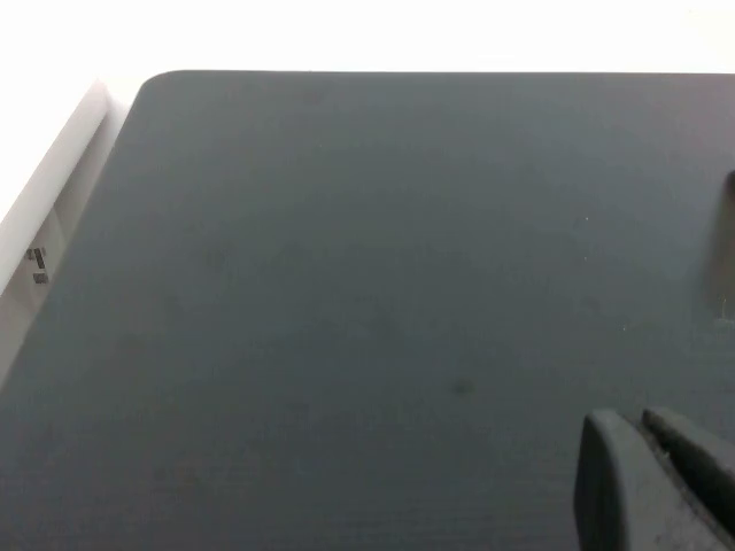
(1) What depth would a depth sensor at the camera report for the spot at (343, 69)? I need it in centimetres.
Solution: 57 cm.
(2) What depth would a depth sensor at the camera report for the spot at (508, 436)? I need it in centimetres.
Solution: 31 cm.
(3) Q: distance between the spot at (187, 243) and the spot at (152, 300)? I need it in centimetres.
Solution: 5 cm.
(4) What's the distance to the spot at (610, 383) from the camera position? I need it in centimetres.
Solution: 33 cm.
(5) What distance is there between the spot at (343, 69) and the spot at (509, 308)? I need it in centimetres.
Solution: 29 cm.
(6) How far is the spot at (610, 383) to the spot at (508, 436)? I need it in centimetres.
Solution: 6 cm.
